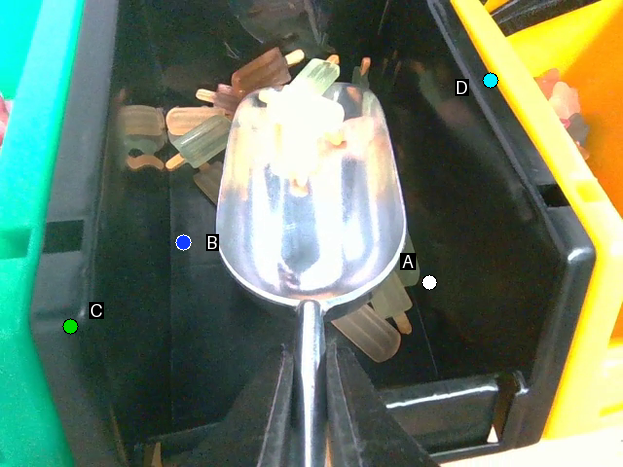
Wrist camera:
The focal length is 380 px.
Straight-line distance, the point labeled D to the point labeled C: 0.130 m.
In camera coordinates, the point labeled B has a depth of 0.165 m.
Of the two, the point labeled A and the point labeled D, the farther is the point labeled A.
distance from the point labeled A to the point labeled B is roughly 0.105 m
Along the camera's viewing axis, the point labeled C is 0.072 m out.
